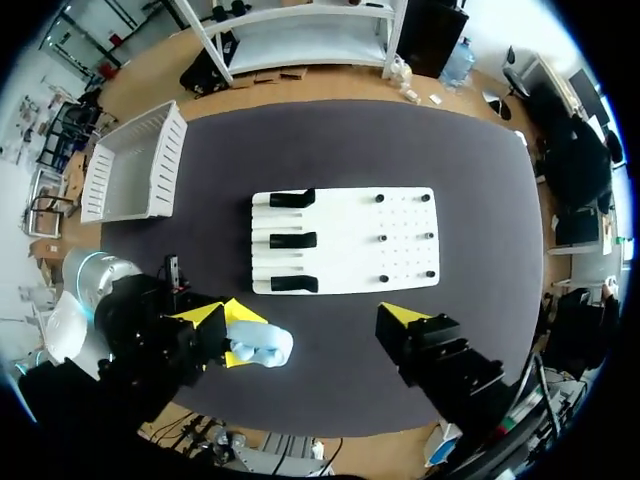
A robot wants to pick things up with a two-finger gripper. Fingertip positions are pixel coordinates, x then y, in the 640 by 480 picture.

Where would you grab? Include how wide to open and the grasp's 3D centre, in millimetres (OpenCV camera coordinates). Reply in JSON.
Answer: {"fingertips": [[295, 267], [296, 295]], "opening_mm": 41, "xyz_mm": [-17, 70, 301]}

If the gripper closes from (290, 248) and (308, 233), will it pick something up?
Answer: No

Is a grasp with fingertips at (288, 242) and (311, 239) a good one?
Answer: No

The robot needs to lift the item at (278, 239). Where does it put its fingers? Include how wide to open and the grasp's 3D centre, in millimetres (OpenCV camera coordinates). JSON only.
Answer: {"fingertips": [[294, 228], [295, 255]], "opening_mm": 40, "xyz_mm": [-19, 12, 308]}

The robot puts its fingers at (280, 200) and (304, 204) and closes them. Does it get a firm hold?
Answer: No

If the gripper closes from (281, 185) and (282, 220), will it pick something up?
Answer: Yes

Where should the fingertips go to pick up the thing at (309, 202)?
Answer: [[293, 189], [294, 215]]

